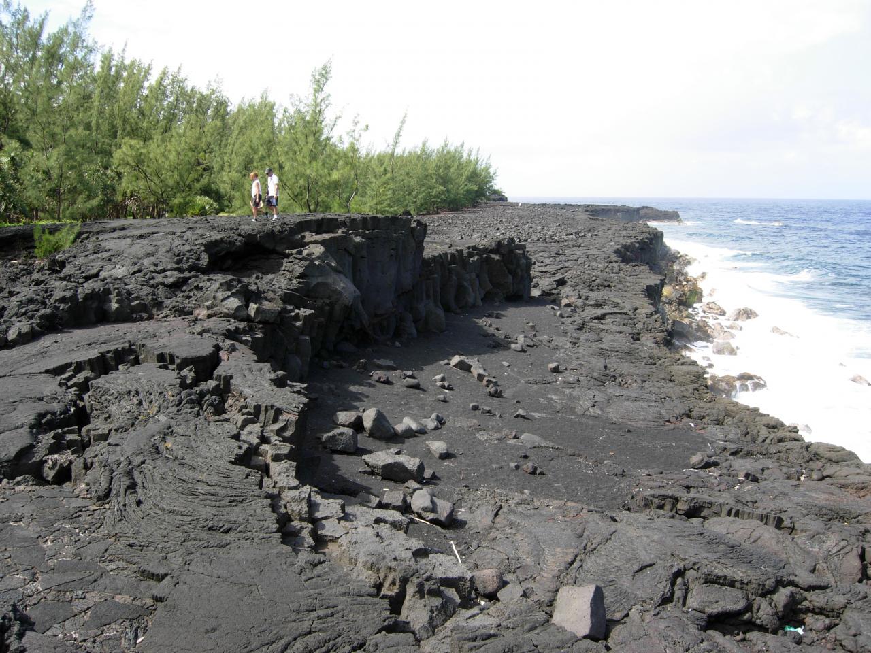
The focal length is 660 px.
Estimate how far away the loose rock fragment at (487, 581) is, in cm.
588.7
